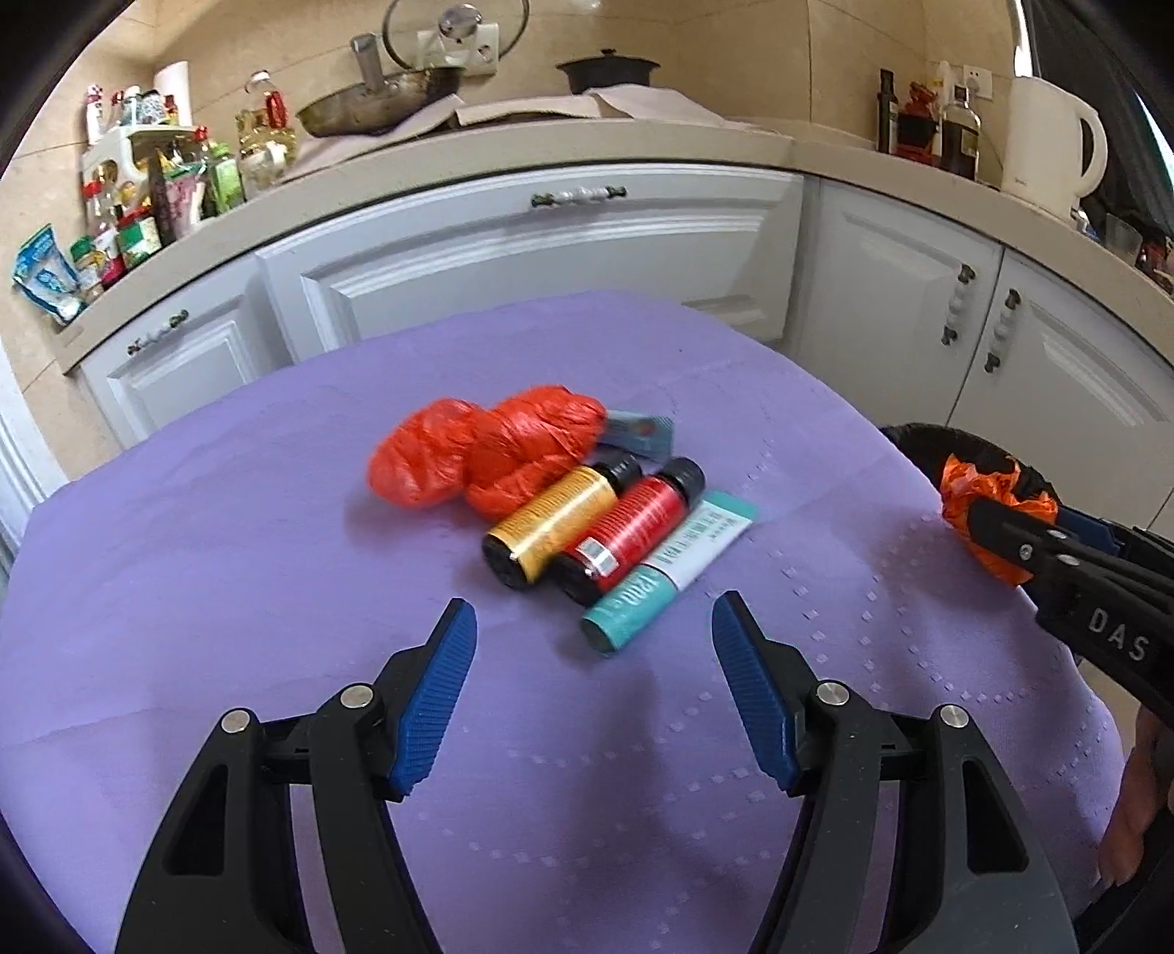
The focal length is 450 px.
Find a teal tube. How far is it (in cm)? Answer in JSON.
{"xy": [719, 518], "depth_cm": 17.4}
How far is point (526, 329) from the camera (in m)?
0.319
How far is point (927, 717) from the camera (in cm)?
10.8
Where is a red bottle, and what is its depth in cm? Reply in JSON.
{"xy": [650, 511], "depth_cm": 16.1}
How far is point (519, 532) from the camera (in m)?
0.153
